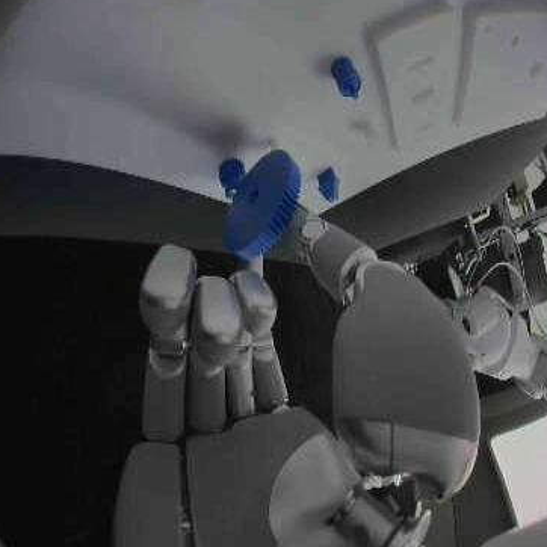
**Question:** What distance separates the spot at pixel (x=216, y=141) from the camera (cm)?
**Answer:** 13.2 cm from the camera.

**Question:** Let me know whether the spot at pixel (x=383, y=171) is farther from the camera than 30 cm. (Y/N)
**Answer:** N

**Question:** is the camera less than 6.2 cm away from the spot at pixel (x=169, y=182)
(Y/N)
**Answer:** N

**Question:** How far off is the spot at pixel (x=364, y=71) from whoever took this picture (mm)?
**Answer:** The spot at pixel (x=364, y=71) sits about 96 mm away.

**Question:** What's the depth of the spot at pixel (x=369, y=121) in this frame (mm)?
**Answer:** 137 mm or so.

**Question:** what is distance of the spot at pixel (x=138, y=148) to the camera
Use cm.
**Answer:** It's about 11.3 cm away.

